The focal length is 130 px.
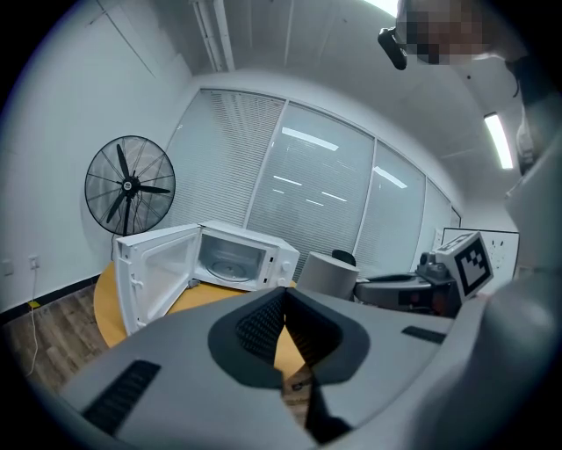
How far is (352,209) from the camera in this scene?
1223 millimetres

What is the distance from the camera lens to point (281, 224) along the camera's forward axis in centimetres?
116.9

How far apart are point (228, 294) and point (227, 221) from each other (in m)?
0.758

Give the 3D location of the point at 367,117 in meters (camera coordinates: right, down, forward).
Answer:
(1.062, -1.330, 1.215)

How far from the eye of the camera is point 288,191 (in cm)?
116.6

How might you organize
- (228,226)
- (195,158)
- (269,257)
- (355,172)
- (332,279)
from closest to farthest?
(332,279) → (269,257) → (228,226) → (195,158) → (355,172)

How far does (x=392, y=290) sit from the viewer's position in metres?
0.127

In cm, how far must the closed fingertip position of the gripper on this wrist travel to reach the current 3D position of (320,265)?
7.2

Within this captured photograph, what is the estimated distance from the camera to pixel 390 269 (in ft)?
4.208

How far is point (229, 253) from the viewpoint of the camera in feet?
2.530

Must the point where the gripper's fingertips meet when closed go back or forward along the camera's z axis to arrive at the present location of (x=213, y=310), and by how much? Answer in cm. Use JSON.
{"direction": "back", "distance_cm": 4.8}

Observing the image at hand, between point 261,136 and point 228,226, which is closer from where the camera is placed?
point 228,226

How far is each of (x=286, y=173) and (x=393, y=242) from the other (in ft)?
4.712

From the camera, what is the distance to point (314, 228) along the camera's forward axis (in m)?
1.195

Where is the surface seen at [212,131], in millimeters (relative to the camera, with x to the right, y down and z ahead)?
(-705, -933, 1086)

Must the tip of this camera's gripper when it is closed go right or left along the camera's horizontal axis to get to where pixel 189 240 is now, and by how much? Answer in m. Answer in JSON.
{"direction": "left", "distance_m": 0.329}

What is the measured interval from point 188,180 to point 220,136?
53.3 centimetres

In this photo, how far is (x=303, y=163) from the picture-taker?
117.0 cm

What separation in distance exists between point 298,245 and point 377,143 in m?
1.513

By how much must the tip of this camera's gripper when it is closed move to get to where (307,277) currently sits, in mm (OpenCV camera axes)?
(29, 23, 71)

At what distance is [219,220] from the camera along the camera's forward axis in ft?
3.703

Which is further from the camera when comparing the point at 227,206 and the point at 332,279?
the point at 227,206

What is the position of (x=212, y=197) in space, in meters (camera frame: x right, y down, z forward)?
(-0.629, -0.243, 1.116)

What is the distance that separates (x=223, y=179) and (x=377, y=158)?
1.658 metres

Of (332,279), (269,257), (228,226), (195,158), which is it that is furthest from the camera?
(195,158)

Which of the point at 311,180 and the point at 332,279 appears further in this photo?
the point at 311,180

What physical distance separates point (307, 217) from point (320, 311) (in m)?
1.147
